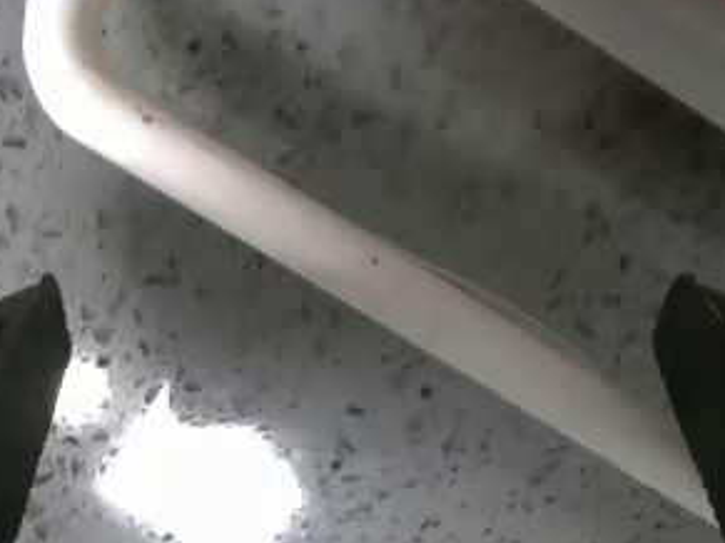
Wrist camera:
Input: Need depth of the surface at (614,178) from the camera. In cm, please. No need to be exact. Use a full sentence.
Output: Seen from the camera, the surface at (614,178) lies at a depth of 15 centimeters.
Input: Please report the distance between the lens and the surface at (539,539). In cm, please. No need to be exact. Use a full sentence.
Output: The distance from the camera to the surface at (539,539) is 16 centimeters.
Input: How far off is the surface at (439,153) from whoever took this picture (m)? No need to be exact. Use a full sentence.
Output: The surface at (439,153) lies at roughly 0.15 meters from the camera.
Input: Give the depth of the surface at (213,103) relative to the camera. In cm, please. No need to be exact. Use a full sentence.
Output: The surface at (213,103) sits 15 centimeters from the camera.
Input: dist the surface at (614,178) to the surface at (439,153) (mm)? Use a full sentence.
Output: The 3D distance between the surface at (614,178) and the surface at (439,153) comes to 32 millimeters.
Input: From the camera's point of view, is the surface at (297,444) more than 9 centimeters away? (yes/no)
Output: yes
